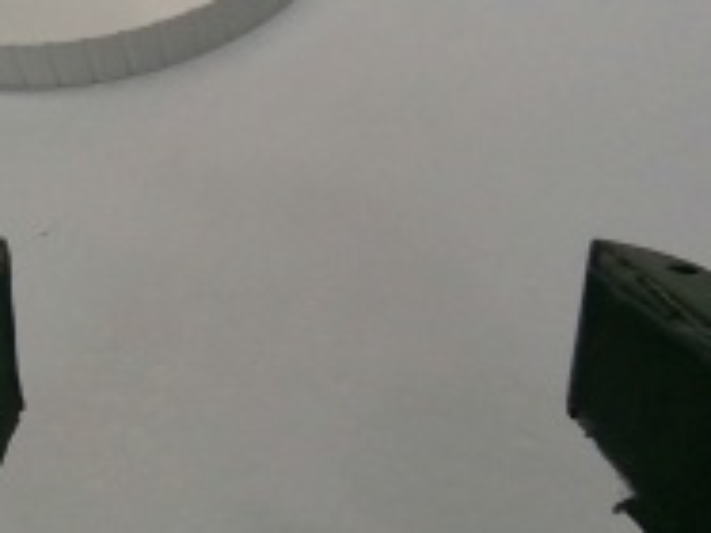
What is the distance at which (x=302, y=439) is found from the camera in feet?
0.547

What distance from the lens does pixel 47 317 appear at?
181mm

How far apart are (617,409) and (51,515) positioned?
0.112m

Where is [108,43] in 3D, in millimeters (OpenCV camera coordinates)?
(-68, -61, 219)

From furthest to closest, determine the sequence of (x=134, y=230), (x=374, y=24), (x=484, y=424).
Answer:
(x=374, y=24) > (x=134, y=230) > (x=484, y=424)

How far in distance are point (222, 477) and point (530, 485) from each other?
0.059m

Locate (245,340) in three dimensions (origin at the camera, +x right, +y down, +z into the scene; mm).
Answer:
(-24, 16, 179)

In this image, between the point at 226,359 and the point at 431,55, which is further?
the point at 431,55

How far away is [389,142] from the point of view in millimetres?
214

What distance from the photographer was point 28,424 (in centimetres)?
16.6

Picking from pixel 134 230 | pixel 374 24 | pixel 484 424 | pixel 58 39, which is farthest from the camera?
pixel 374 24

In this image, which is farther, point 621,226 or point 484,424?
point 621,226

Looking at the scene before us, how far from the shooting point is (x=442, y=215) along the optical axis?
0.659 feet

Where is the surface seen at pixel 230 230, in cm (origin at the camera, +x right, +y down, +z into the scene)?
(-3.0, -0.9, 19.7)

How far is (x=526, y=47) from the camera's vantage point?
0.235m

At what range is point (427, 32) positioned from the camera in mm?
238

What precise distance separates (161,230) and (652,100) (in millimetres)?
129

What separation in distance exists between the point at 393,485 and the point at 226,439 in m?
0.034

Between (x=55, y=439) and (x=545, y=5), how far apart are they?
0.179m

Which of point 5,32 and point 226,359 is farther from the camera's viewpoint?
point 5,32

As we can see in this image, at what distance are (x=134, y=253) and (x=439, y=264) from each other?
0.071 metres

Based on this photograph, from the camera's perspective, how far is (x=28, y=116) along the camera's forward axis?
217mm

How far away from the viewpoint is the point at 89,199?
0.200 metres
